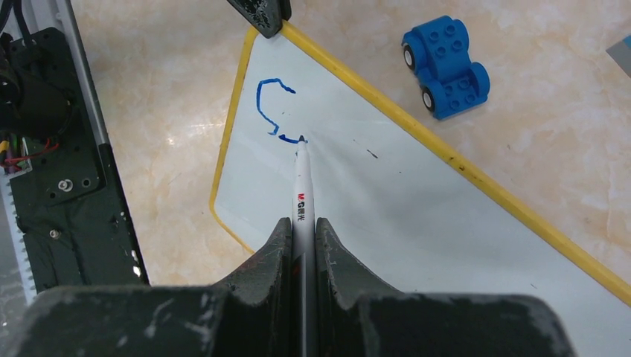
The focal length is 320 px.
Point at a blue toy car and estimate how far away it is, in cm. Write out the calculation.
Location: (454, 81)
Endpoints: (426, 23), (465, 109)
Size in pixels = sqrt((465 - 426)^2 + (109 - 23)^2) = 94 px
Physical size ≈ 9.0 cm
Depth = focal length * physical size / size in pixels = 320 * 9.0 / 94 = 30.6 cm
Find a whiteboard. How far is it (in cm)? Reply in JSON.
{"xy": [423, 227], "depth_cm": 17.7}
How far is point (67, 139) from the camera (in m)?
0.350
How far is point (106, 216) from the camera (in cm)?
34.8
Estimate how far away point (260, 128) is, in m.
0.209
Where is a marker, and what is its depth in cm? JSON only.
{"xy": [303, 215], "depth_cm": 13.7}
